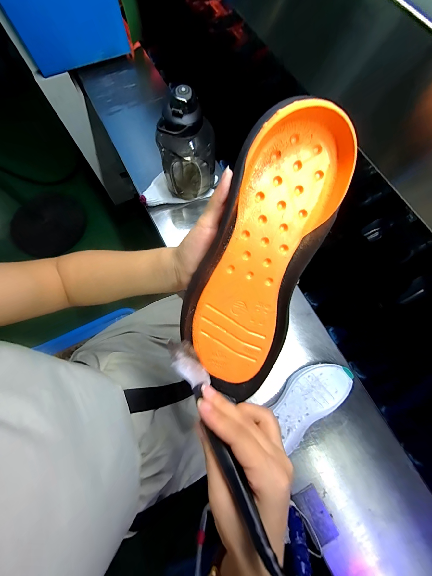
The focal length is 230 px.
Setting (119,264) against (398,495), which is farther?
(398,495)

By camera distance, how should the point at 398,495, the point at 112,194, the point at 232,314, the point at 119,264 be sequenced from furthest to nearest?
the point at 112,194 > the point at 398,495 > the point at 119,264 > the point at 232,314

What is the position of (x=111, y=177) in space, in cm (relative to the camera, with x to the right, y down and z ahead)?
(-49.0, -52.1, 106.5)

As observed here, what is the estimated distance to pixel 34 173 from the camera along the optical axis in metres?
1.27

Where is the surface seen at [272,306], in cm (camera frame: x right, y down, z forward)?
(6.0, 2.0, 24.1)

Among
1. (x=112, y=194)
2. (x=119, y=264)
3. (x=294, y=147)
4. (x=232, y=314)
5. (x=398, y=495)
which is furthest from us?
(x=112, y=194)

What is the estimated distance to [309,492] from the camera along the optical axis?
42.1cm

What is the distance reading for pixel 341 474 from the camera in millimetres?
429

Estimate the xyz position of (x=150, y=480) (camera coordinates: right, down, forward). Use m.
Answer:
(-0.091, 0.266, 0.316)

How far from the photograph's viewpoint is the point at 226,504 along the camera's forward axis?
0.547ft

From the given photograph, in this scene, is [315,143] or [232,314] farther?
[232,314]

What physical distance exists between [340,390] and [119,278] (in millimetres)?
454

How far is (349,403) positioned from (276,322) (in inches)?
14.01

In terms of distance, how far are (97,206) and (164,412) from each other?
142.2 cm

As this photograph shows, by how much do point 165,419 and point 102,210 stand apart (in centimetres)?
142.3

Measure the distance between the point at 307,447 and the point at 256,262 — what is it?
1.389 ft

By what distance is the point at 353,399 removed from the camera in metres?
0.46

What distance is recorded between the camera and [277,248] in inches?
8.66

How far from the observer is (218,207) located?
206mm

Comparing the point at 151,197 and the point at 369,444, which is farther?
the point at 151,197

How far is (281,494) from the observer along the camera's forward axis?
0.15m

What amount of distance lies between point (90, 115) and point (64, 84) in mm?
113

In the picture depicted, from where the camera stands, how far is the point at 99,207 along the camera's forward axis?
140.7cm
